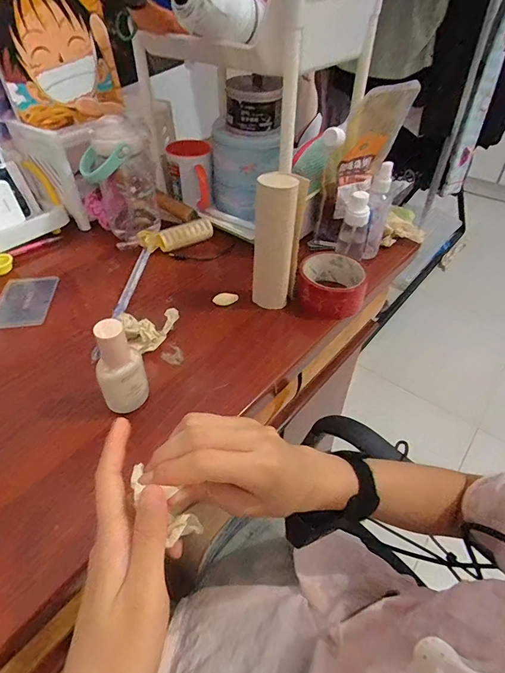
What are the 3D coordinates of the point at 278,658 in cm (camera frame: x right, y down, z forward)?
(2.5, 30.6, 37.6)

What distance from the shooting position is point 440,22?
0.913 metres

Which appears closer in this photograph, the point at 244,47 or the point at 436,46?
the point at 244,47

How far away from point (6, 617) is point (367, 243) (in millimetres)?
588

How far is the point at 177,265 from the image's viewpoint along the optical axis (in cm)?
58.5

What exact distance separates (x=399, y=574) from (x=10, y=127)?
2.810 feet

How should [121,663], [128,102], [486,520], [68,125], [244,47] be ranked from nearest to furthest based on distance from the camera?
[121,663]
[486,520]
[244,47]
[68,125]
[128,102]

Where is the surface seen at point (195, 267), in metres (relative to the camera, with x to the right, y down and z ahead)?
(-0.084, -0.101, 0.580)

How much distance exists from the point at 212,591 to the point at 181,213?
1.750 ft

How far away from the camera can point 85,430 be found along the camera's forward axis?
0.390m

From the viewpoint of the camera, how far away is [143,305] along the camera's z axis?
20.29 inches

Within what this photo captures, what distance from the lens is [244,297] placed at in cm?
54.5

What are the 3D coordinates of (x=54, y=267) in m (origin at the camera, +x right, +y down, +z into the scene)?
(-0.299, -0.105, 0.597)

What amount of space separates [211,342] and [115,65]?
58.1 cm

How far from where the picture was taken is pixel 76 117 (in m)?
0.695

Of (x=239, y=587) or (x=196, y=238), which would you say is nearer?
(x=239, y=587)

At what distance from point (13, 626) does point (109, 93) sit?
78.6cm

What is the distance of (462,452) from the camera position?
124.0cm

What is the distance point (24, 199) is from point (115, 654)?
2.219 feet

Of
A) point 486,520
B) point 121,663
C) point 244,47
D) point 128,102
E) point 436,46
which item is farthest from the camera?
point 436,46

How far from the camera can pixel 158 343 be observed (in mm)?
474

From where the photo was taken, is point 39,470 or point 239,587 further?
point 239,587

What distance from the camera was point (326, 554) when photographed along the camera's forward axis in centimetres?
47.0
